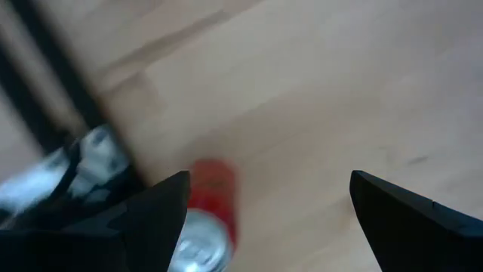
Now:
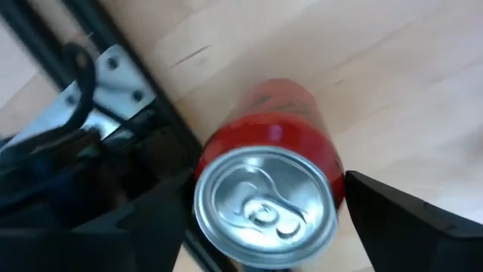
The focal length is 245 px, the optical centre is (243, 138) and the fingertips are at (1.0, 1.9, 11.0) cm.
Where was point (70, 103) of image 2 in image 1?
[55, 164]
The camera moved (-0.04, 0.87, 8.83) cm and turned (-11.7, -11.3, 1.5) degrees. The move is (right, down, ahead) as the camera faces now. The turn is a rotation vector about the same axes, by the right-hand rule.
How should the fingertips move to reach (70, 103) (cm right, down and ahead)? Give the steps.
Match in image 1: (55, 164)
Lens distortion: small
Corrected for the turn = (55, 164) rotated by (11.7, 11.3, -1.5) degrees = (123, 117)
Disparity in x = 123 - 70 = 53 px
Pixels from centre = 123 - 243 = -120 px
Depth = (focal length * move right - pixels from centre * move ahead) / disparity = (245 * (-0.04) - (-120) * 8.83) / 53 = (-9.8 - (-1059.6)) / 53 = 1049.8 / 53 = 19.8 cm
Right of the camera ~ -14.2 cm
Down from the camera ~ -2.9 cm
From the fingertips = (right, down, depth) - fingertips = (-14.2, -2.9, 19.8) - (1.0, 1.9, 11.0) = (-15.2, -4.8, 8.8) cm
Would the fingertips close on that exact spot? no
